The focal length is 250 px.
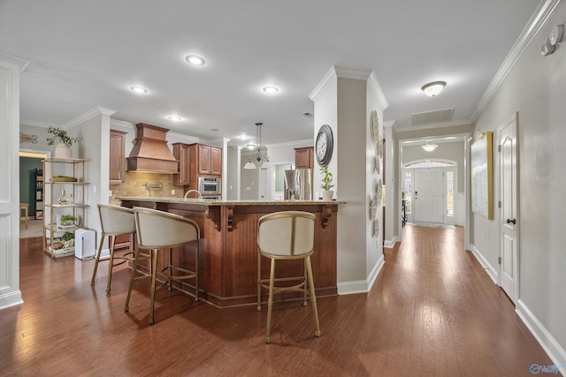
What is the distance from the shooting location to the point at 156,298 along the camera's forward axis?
2660 millimetres

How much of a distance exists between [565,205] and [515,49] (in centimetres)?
167

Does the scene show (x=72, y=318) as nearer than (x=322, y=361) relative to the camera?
No

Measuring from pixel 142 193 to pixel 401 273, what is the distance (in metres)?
5.22

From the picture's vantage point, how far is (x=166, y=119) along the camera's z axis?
4891 millimetres

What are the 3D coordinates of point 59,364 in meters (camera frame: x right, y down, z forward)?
(-1.48, 1.17, 1.65)

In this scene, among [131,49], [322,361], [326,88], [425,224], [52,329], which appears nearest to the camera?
[322,361]

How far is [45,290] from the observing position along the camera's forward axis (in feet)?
9.35

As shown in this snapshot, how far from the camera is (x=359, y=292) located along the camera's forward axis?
287 cm

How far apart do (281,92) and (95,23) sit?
2.14 m

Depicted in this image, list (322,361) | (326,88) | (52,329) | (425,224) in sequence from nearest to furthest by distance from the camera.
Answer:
1. (322,361)
2. (52,329)
3. (326,88)
4. (425,224)

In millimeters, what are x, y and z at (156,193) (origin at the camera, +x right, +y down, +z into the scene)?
(-2894, 121, 5672)

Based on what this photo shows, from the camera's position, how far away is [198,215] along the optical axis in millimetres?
2732

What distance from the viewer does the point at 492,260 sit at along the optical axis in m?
3.48

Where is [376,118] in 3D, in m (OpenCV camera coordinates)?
(1.29, -0.97, 3.44)

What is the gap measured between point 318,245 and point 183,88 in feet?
9.04

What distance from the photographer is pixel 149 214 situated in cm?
224

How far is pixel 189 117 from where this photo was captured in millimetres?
4820

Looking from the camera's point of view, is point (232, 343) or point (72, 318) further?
point (72, 318)

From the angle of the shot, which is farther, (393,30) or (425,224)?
(425,224)

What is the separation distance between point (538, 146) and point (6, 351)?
4323 millimetres

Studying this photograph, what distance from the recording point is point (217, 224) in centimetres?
246

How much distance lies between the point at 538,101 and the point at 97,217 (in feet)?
19.5
